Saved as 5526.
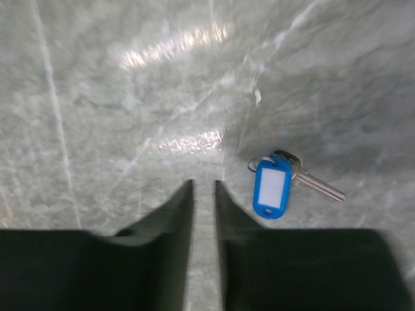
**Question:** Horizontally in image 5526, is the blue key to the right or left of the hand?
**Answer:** right

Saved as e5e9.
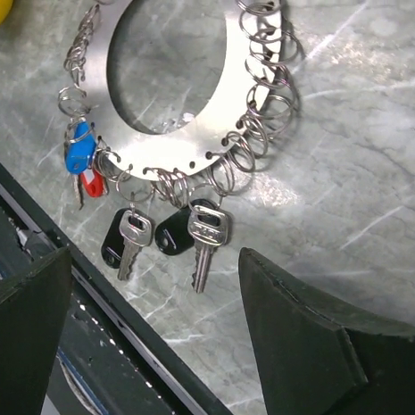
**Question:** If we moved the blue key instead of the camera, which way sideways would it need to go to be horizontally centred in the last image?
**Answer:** right

